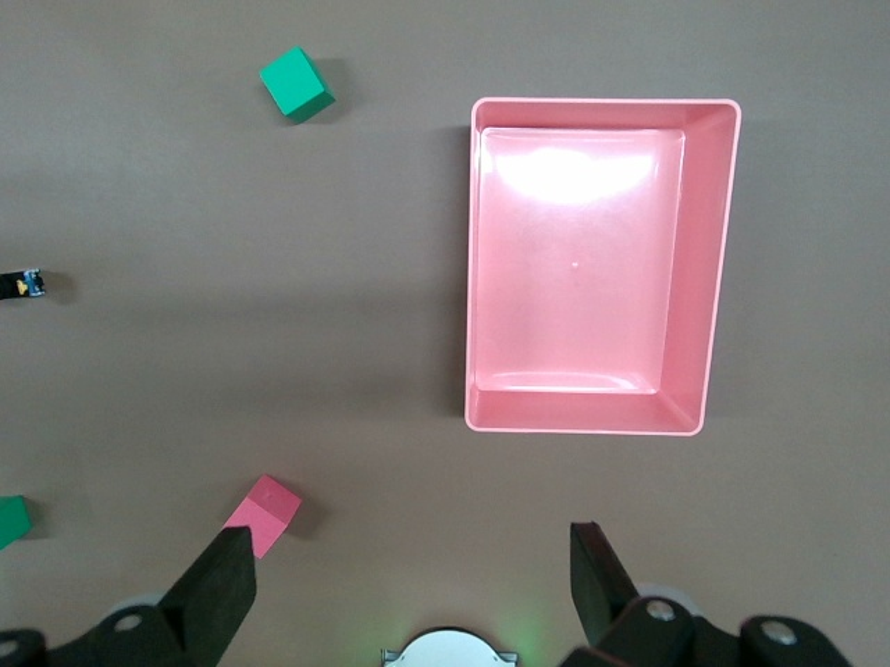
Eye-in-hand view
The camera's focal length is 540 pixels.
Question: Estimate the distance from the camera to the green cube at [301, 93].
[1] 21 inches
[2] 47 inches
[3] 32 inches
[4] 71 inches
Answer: 1

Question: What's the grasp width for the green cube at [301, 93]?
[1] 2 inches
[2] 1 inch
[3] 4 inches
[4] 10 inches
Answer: 1

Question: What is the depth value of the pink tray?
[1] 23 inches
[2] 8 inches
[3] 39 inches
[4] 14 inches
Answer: 1

